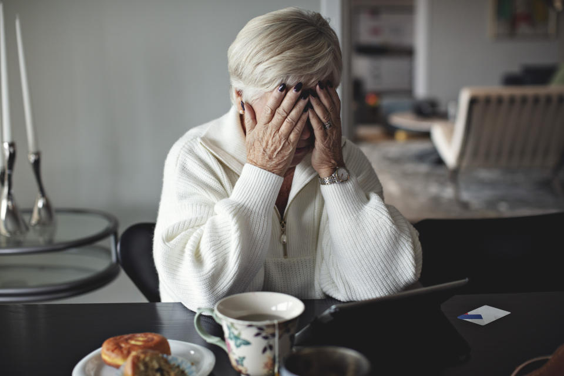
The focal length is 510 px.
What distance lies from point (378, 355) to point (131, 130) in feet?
5.36

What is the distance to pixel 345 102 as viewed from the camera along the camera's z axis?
75.9 inches

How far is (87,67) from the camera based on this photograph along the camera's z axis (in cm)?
201

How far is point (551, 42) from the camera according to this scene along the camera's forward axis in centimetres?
805

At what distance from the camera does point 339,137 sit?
1079 mm

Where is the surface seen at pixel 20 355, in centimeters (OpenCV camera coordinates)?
(-36, 23, 69)

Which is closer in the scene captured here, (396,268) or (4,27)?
(396,268)

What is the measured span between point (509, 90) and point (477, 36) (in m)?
4.75

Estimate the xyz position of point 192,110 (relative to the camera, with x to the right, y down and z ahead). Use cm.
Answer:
(-36, -31, 203)

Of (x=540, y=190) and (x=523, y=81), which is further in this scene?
(x=523, y=81)

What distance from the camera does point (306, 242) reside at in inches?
44.7

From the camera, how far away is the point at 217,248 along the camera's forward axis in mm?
926

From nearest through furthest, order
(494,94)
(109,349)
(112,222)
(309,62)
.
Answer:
(109,349)
(309,62)
(112,222)
(494,94)

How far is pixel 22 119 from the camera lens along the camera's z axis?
6.87 feet

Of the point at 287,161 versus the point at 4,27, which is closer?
the point at 287,161

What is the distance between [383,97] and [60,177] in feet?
26.8

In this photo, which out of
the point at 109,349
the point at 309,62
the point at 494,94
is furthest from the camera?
the point at 494,94

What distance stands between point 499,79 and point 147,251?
8241 millimetres

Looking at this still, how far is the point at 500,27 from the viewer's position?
314 inches

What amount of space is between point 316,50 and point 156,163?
1.26 m

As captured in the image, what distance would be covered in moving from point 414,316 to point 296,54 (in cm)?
53

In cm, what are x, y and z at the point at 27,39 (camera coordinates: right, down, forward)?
(-100, -59, 200)

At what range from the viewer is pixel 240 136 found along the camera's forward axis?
3.71ft
